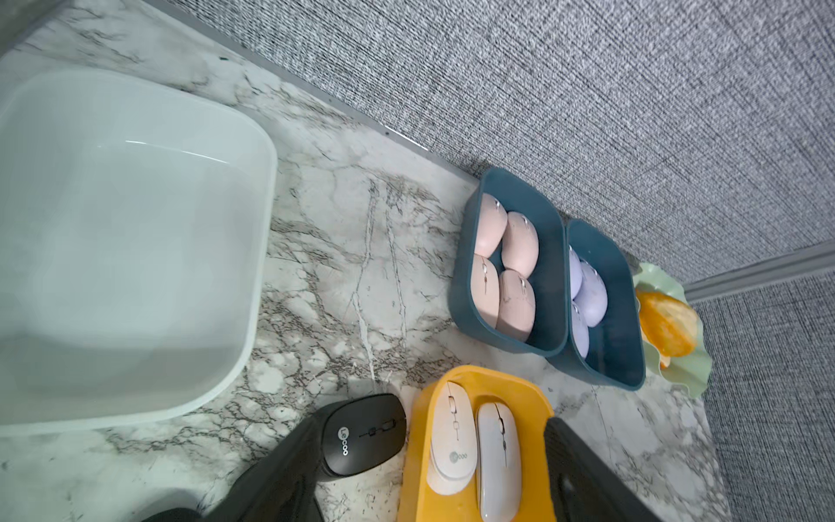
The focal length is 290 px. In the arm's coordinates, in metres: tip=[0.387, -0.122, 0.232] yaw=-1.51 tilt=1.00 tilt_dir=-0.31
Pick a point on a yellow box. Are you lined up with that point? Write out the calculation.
Yellow box: at (491, 386)
Where the gripper would land, going straight down: (310, 418)
Gap right in the picture ~ 0.189 m
Gap up in the picture ~ 0.029 m
Picture right, in the arm's axes = (cos(yaw), sin(yaw)) = (cos(-1.51), sin(-1.51)) = (0.061, -0.998)
Picture up, in the arm's axes = (-sin(yaw), cos(yaw)) = (0.998, 0.061)
Move = gap right * picture right + gap up * picture up = 0.189 * (0.061, -0.998) + 0.029 * (0.998, 0.061) = (0.040, -0.187) m
Target = tip + move = (0.387, -0.122) + (0.040, -0.187) = (0.427, -0.309) m
Length of the move = sqrt(0.040**2 + (-0.187)**2) = 0.191 m
Lined up (within 0.02 m)? 0.191 >= 0.02, so no
